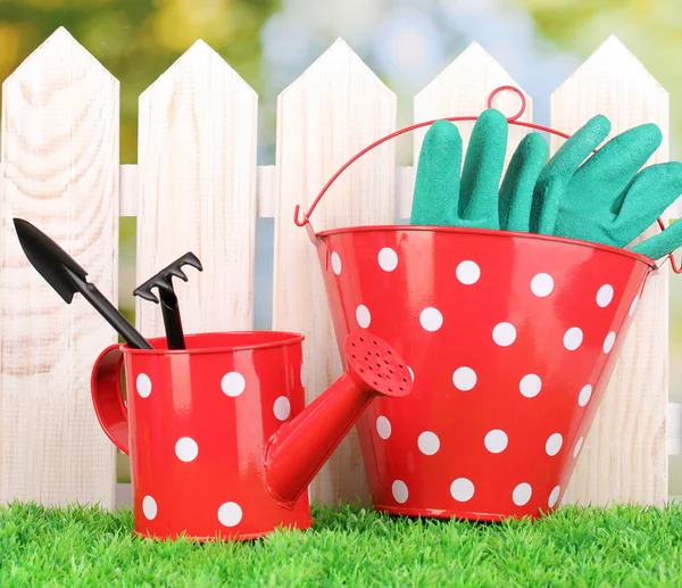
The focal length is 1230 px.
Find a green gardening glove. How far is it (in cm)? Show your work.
Pixel: (565, 173)
Edges: (531, 231), (598, 115)
Apparent size = sqrt((598 - 531)^2 + (231 - 115)^2) = 134 px
Actual size ≈ 8.0 cm
Distance = focal length * actual size / apparent size = 1230 * 8.0 / 134 = 73.4 cm
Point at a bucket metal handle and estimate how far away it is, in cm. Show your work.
Pixel: (430, 123)
Edges: (297, 205), (593, 150)
Apparent size = sqrt((593 - 297)^2 + (205 - 150)^2) = 301 px
Actual size ≈ 18.9 cm
Distance = focal length * actual size / apparent size = 1230 * 18.9 / 301 = 77.2 cm
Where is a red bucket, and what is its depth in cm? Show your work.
Pixel: (480, 356)
Edges: (432, 121), (507, 516)
Apparent size = sqrt((507 - 432)^2 + (516 - 121)^2) = 402 px
Actual size ≈ 22.4 cm
Distance = focal length * actual size / apparent size = 1230 * 22.4 / 402 = 68.5 cm
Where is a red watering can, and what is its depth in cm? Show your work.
Pixel: (231, 427)
Edges: (124, 452), (410, 383)
Apparent size = sqrt((410 - 124)^2 + (452 - 383)^2) = 294 px
Actual size ≈ 15.6 cm
Distance = focal length * actual size / apparent size = 1230 * 15.6 / 294 = 65.3 cm
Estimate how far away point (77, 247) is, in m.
0.83
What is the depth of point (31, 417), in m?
0.83
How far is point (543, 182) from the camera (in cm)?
73.8
